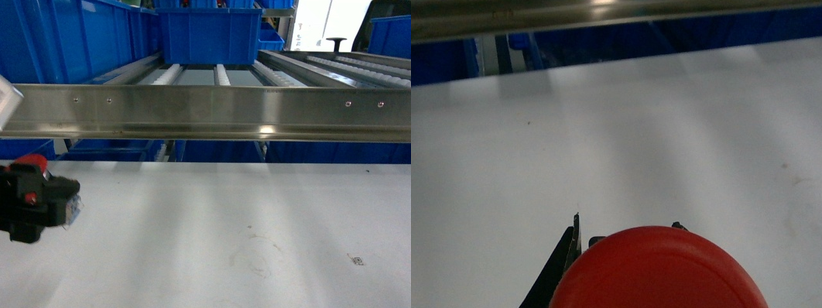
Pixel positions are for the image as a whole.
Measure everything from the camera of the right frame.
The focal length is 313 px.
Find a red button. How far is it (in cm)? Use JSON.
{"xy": [660, 285], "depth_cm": 5.7}
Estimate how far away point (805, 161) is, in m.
0.315
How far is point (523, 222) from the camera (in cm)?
25.6
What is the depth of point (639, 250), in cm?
5.9
